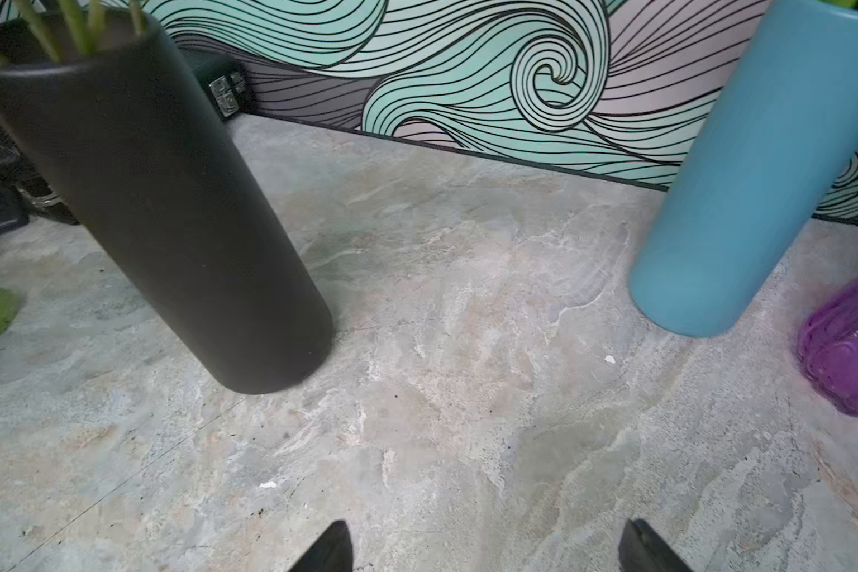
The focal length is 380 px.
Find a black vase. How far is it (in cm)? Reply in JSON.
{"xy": [110, 118], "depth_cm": 15.6}
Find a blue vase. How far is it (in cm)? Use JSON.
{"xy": [825, 62], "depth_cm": 19.2}
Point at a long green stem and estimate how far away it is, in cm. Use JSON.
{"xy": [39, 29], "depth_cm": 14.9}
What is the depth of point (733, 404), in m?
0.31
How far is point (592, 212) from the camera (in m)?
0.45
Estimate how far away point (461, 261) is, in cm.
39.8
